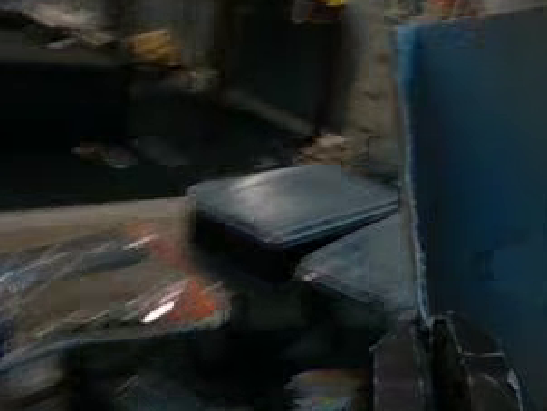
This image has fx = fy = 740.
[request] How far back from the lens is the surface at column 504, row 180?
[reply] 13.1 centimetres.
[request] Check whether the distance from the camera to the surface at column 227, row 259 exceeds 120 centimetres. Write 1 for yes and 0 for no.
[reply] 0
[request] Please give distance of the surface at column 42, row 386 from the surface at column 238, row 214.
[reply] 19.9 centimetres.
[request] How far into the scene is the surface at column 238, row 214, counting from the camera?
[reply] 46.7 centimetres.
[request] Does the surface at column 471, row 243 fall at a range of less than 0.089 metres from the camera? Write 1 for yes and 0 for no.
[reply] 0
